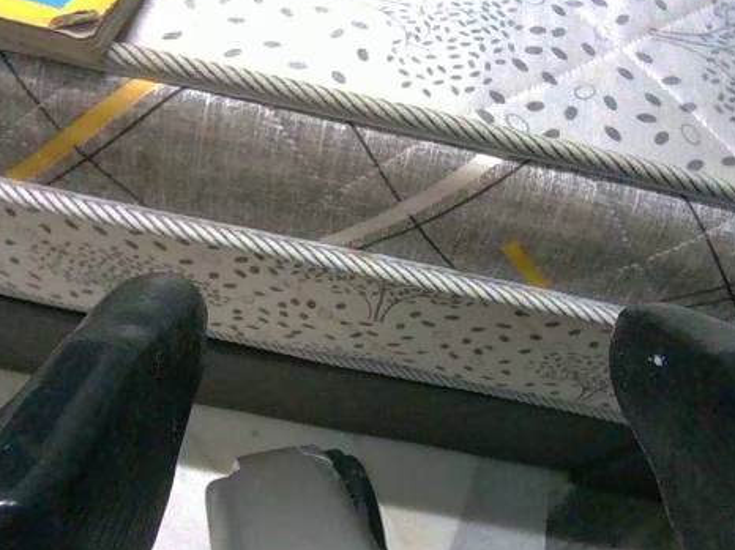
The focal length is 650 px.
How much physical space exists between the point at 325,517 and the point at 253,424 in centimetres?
36.7

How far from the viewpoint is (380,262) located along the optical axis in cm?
29.3

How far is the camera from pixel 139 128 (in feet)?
0.860

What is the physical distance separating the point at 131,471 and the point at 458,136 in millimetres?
210

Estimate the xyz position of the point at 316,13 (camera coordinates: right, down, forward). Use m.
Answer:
(-0.022, -0.112, 0.275)

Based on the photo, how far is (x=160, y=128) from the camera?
0.262 metres

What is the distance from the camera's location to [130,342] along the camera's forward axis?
7.3 centimetres

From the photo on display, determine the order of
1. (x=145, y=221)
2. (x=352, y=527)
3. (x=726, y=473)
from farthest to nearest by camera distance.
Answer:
(x=145, y=221) > (x=352, y=527) > (x=726, y=473)

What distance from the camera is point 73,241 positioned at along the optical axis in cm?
32.2

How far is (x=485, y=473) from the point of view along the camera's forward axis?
0.617m

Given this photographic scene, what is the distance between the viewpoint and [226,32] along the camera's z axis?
26.3cm

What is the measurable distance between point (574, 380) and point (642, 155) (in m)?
0.156

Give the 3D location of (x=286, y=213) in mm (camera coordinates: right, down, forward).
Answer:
(-36, -27, 281)

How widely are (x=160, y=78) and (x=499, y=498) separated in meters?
0.507

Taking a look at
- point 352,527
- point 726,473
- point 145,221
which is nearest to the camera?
point 726,473

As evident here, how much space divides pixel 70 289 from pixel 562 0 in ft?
1.013

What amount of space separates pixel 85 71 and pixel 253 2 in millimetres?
75

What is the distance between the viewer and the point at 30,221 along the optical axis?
31.2 cm

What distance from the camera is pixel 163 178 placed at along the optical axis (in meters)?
0.277

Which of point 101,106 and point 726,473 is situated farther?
point 101,106

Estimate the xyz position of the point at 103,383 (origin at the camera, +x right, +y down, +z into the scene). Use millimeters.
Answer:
(-27, 11, 67)

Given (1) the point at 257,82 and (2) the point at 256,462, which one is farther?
(2) the point at 256,462
